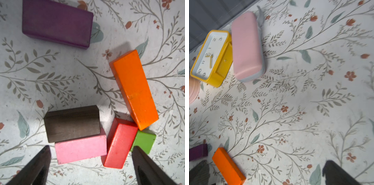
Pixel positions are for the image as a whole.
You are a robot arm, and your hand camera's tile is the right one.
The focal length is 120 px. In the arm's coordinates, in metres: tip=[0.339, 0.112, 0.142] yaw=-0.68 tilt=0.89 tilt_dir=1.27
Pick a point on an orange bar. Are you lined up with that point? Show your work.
Orange bar: at (229, 169)
Going straight down, the gripper lands at: (300, 155)
Error right in the picture ≈ -0.144 m
Error up in the picture ≈ -0.029 m
Picture right, in the arm's axes = (cos(yaw), sin(yaw)) = (cos(-0.68), sin(-0.68)) = (0.778, -0.629)
Picture up, in the arm's axes = (-sin(yaw), cos(yaw)) = (0.629, 0.778)
Move = error right * picture right + error up * picture up = -0.144 * (0.778, -0.629) + (-0.029) * (0.629, 0.778) = (-0.130, 0.068) m
Goal = tip + move = (0.339, 0.112) + (-0.130, 0.068) = (0.209, 0.180) m
Distance to move = sqrt((-0.130)^2 + 0.068^2) = 0.147 m
Lined up (within 0.02 m)? 0.147 >= 0.02, so no
